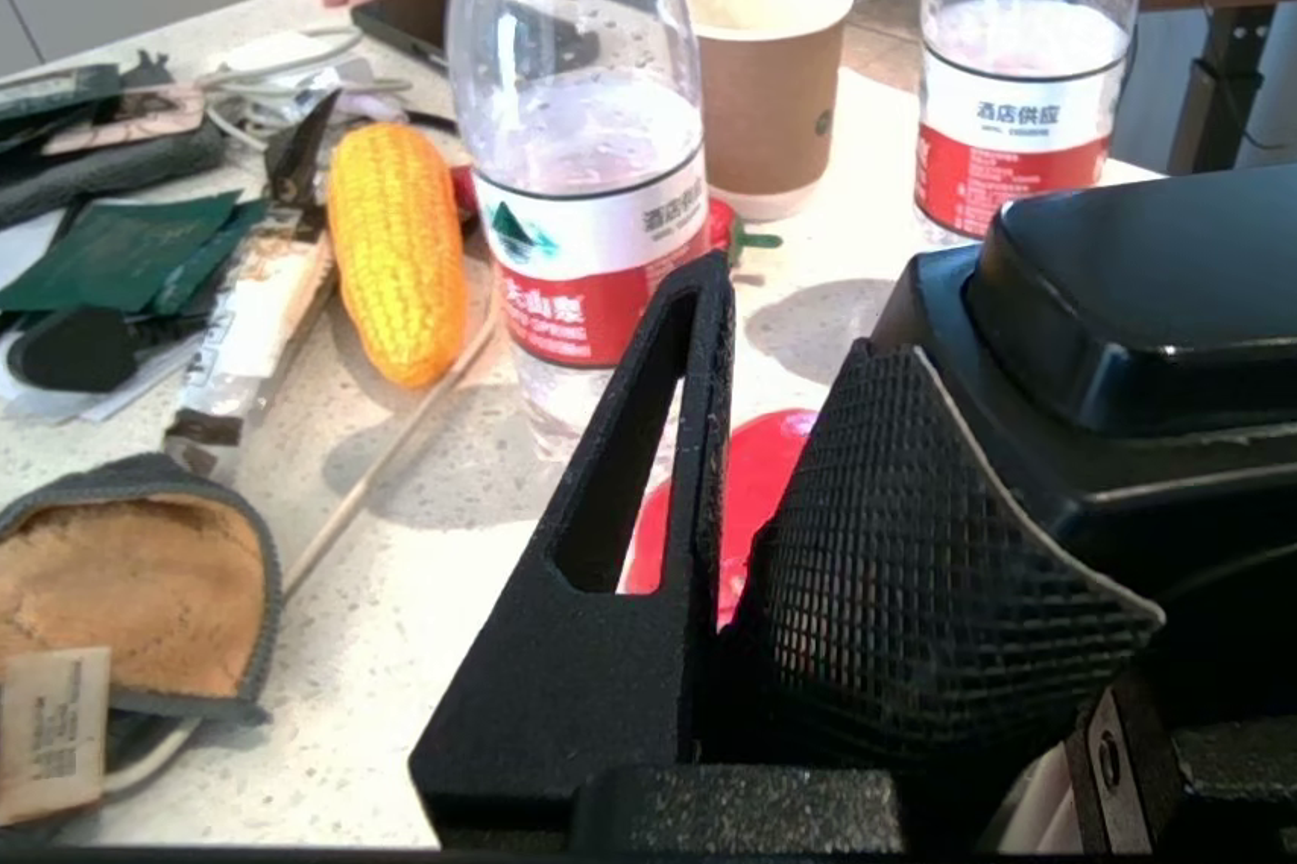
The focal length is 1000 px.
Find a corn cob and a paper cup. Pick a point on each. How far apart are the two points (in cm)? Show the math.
Corn cob: at (394, 246), depth ≈ 36.1 cm
Paper cup: at (764, 84), depth ≈ 39.7 cm
Offset across the image ≈ 15.1 cm
Depth offset = 39.7 − 36.1 = 3.6 cm
Total distance = √(offset across the image² + depth offset²) = √(15.1² + 3.6²) = 15.5 cm
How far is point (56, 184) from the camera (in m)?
0.441
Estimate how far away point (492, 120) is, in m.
0.235
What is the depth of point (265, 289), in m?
0.355
